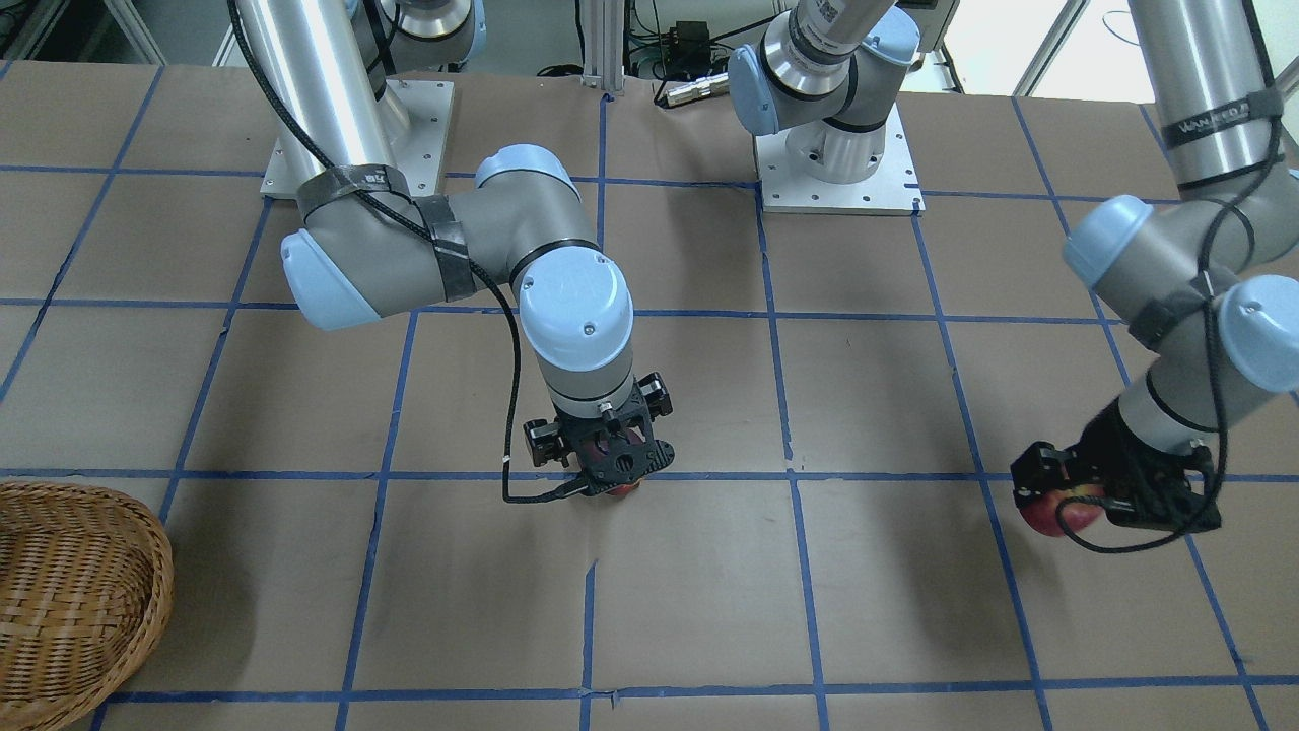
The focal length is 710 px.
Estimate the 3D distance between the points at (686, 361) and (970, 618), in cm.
45.0
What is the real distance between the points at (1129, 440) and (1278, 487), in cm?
47.6
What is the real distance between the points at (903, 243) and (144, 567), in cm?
104.5
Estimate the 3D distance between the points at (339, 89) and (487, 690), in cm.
58.1
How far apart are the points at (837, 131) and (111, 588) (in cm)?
106.5
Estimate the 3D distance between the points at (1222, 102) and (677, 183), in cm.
67.5
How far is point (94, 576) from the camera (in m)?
0.749
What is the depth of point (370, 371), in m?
0.908
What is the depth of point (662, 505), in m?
0.837
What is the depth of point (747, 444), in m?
0.882
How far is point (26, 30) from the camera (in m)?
2.271
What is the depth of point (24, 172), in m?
1.043
